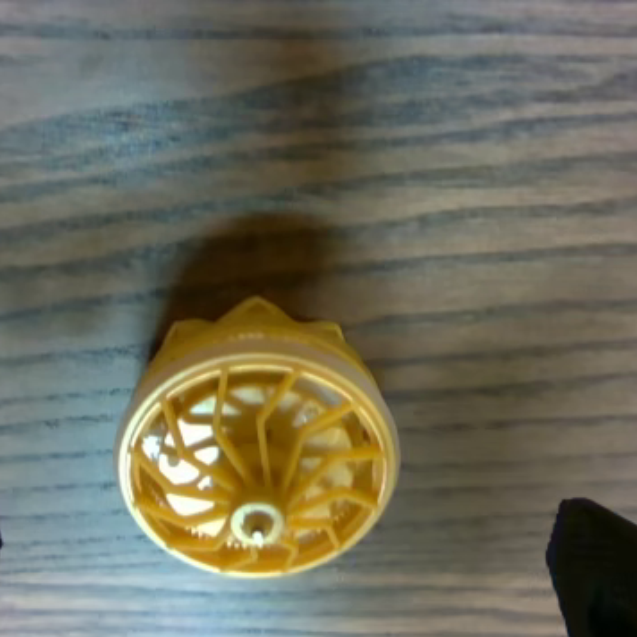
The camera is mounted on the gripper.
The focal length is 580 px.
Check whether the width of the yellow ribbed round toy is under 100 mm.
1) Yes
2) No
1
